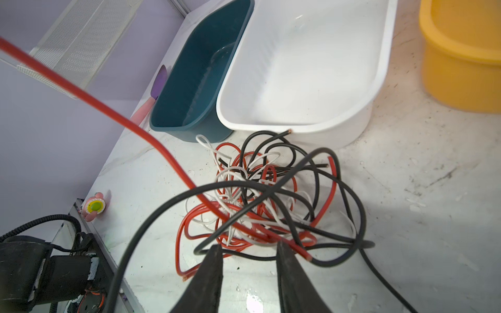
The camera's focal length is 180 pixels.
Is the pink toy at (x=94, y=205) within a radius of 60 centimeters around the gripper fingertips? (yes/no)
yes
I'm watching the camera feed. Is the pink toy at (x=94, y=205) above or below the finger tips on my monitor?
above
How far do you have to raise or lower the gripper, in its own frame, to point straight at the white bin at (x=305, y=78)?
up: 6.3 centimeters
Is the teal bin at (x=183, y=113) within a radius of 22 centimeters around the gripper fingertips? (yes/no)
no
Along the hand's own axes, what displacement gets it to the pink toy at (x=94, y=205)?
left: 32.6 centimeters, down: 18.2 centimeters and forward: 23.2 centimeters
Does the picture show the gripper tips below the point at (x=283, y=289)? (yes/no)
no
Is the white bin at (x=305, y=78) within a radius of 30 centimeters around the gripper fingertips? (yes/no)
yes
